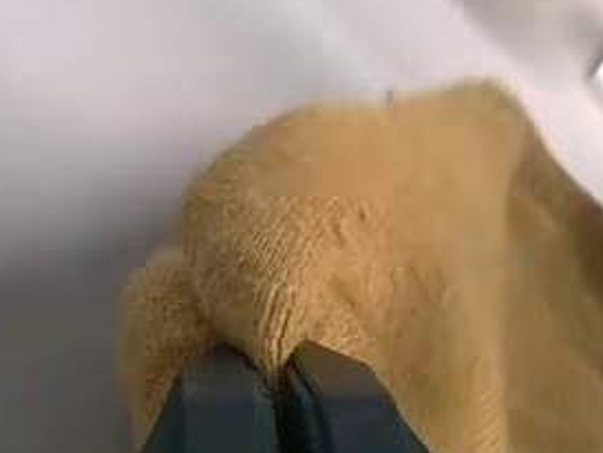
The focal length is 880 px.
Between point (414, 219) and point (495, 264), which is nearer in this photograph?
point (414, 219)

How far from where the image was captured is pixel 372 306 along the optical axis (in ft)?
0.39

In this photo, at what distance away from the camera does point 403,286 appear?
0.418ft

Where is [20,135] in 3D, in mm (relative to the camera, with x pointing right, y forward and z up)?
(-52, 158, 17)

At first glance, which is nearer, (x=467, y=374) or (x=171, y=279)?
(x=171, y=279)

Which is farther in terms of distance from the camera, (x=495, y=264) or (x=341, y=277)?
(x=495, y=264)

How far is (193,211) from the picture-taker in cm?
11.4

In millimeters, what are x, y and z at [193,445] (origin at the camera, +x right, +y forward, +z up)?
(-9, 71, -18)

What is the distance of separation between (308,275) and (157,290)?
19mm

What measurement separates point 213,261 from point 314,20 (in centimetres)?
17.9

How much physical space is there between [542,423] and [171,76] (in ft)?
0.36

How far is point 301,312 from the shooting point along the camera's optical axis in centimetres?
9.9

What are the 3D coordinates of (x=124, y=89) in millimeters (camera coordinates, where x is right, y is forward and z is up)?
(-38, 188, 30)

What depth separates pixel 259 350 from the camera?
92mm

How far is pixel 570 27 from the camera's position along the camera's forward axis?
0.44 m

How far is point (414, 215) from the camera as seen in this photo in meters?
0.14

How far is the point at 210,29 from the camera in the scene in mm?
226

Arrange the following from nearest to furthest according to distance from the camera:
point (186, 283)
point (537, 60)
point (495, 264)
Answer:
point (186, 283), point (495, 264), point (537, 60)

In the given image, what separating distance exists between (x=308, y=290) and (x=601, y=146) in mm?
291

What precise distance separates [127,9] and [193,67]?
0.068 feet

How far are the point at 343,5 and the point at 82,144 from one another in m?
0.15

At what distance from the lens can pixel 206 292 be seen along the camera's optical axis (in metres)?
0.10

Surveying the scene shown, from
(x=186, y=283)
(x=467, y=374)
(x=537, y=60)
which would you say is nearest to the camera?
(x=186, y=283)
